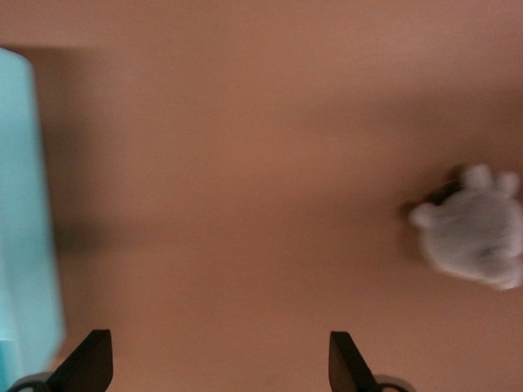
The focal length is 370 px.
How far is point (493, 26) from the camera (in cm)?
33.2
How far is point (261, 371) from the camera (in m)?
0.44
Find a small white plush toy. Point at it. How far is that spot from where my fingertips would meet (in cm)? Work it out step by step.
Where the fingertips would meet: at (220, 351), depth: about 16.4 cm
Small white plush toy: at (474, 236), depth: about 34.5 cm
Ahead = object depth - fingertip depth = 34.5 - 16.4 = 18.1 cm
Right of the fingertips: about 22.8 cm
Down from the fingertips: about -4.0 cm
Straight-line distance = sqrt(ahead^2 + right^2 + down^2) = sqrt(18.1^2 + 22.8^2 + (-4.0)^2) = 29.4 cm
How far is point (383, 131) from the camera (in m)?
0.36
